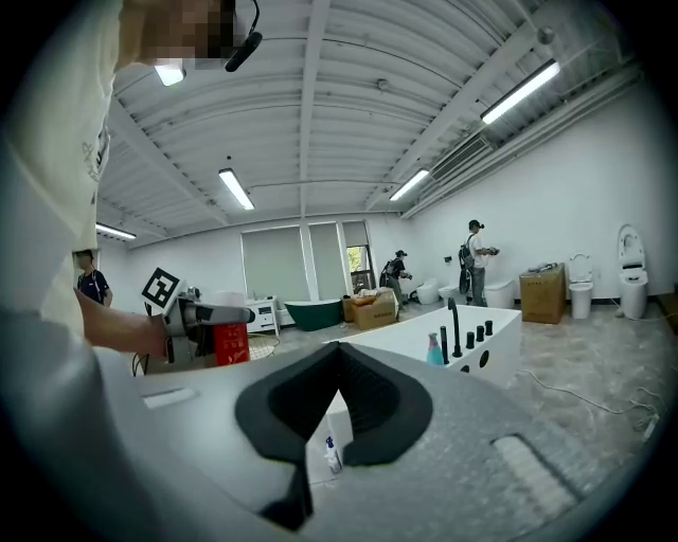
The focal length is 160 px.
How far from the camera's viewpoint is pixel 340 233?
4.190 meters

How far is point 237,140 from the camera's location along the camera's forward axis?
1441mm

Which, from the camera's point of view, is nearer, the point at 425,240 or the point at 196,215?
the point at 196,215

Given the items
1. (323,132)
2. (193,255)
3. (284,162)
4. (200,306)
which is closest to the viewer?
(200,306)

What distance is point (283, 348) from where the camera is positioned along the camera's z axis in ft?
8.037

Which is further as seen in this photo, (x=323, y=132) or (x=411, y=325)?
(x=323, y=132)

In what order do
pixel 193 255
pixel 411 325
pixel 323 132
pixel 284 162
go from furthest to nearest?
pixel 193 255 → pixel 284 162 → pixel 323 132 → pixel 411 325

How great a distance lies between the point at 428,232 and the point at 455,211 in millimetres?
993

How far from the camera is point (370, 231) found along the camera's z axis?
4315 mm

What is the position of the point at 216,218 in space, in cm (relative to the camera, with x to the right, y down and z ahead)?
(-258.0, -105.3, 281.1)

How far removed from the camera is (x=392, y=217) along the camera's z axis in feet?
14.633

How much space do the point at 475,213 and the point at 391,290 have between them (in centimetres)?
236.5

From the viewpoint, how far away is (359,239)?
4.366 meters

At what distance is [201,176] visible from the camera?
1.798m

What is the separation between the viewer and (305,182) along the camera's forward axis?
93.51 inches

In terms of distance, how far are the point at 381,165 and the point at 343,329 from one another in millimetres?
3102

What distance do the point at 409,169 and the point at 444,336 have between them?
3.133 m

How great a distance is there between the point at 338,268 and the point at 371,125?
3.110 metres

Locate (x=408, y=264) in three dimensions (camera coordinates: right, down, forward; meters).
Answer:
(1.968, -0.130, 4.377)

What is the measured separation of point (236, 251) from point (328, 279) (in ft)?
8.022

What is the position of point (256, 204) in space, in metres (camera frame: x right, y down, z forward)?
(-1.789, -1.385, 3.121)

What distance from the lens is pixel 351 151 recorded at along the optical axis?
82.32 inches

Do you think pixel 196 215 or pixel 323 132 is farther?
pixel 196 215
